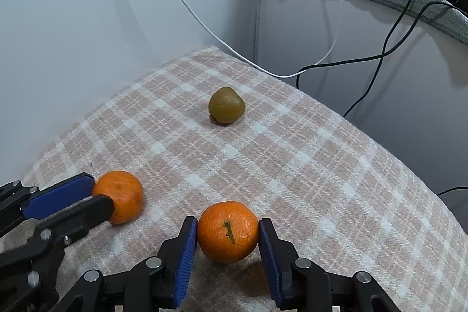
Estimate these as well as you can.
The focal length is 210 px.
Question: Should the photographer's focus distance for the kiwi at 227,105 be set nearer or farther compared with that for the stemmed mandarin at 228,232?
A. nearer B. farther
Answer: B. farther

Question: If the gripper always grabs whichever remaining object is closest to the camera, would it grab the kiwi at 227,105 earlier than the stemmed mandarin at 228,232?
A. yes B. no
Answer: B. no

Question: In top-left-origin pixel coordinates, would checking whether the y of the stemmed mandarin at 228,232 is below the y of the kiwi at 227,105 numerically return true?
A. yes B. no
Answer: B. no

